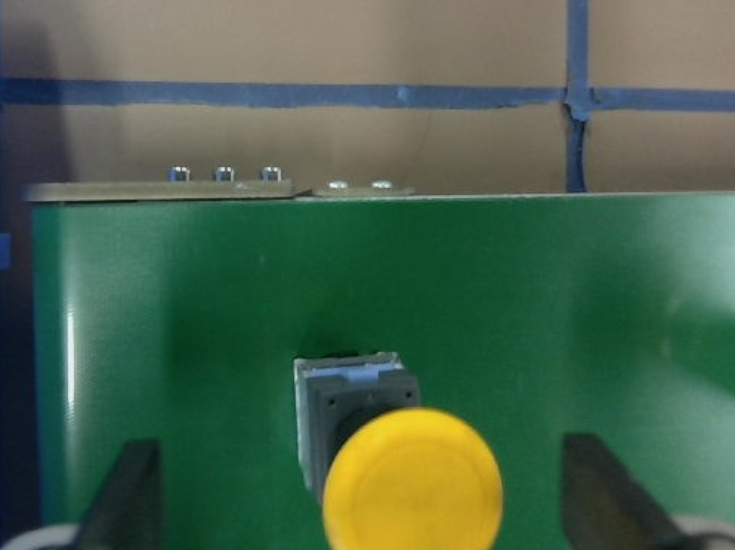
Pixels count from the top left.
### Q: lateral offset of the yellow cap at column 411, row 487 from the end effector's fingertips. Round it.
Relative to the jaws, the side-to-side position of the yellow cap at column 411, row 487 is 1 centimeter to the right.

